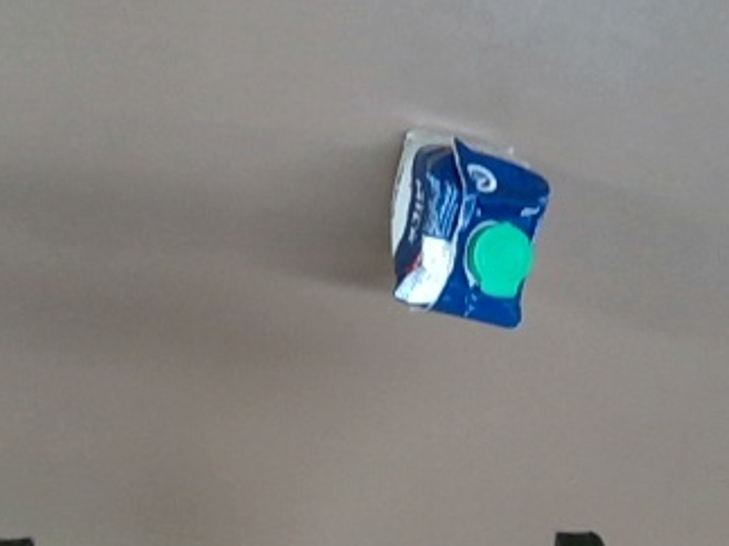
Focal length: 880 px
What's the distance from my viewpoint to the milk seen at (470, 235)?
Answer:
0.425 meters
the point at (463, 271) vs the point at (414, 461), which is further away
Answer:
The point at (414, 461)
What's the camera depth reading for the point at (527, 384)?
Answer:
0.644 meters
From the point at (527, 384), how far is the milk seen at (470, 235)?
Answer:
0.250 meters
From this vantage point, how far off is the point at (305, 73)?
Answer:
0.598 meters
